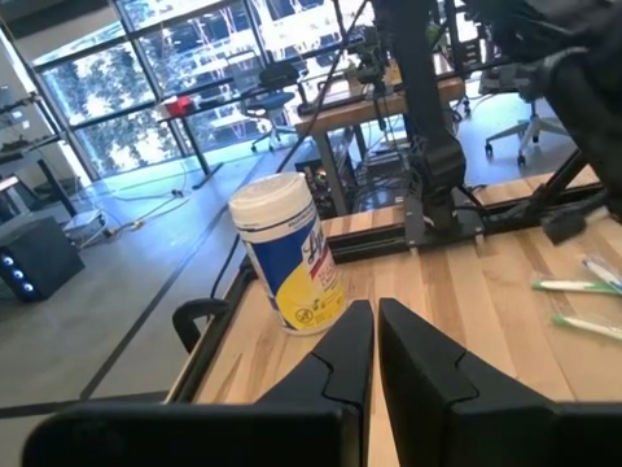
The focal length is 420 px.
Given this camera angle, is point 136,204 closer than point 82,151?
Yes

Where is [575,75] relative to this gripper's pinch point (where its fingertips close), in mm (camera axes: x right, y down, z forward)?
(196, -147, 214)

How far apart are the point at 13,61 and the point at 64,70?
0.470m

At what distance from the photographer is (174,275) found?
9.919ft

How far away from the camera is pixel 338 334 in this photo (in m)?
0.083

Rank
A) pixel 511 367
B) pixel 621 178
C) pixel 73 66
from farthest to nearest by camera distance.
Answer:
1. pixel 73 66
2. pixel 511 367
3. pixel 621 178

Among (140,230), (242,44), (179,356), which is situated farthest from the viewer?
(242,44)

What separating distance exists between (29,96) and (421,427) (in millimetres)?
4681

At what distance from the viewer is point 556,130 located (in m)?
2.834

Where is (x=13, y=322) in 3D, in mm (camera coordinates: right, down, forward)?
(-2191, 657, 3213)

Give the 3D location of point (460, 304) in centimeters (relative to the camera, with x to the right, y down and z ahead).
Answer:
(20.2, 9.5, 55.3)

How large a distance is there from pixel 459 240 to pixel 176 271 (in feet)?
8.841

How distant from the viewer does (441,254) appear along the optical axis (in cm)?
67.0

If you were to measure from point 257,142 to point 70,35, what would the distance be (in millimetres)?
2390

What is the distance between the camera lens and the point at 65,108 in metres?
5.259

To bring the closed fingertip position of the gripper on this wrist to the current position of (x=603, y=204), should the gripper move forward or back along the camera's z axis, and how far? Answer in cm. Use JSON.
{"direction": "forward", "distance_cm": 24.8}

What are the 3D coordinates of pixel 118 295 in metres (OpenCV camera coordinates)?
(-1.349, 0.435, 3.032)

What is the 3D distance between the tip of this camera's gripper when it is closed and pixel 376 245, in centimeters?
62.7

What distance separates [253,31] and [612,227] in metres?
4.508

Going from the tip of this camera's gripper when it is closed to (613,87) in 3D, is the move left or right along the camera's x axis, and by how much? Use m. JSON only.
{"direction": "right", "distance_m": 0.217}

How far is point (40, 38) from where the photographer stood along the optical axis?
490.4 centimetres

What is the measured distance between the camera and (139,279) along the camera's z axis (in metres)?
3.143

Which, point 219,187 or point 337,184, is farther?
point 219,187

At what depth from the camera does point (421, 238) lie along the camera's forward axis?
27.13 inches

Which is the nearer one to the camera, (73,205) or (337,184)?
(337,184)

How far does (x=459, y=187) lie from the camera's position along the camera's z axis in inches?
26.34

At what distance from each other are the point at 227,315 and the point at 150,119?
197.52 inches
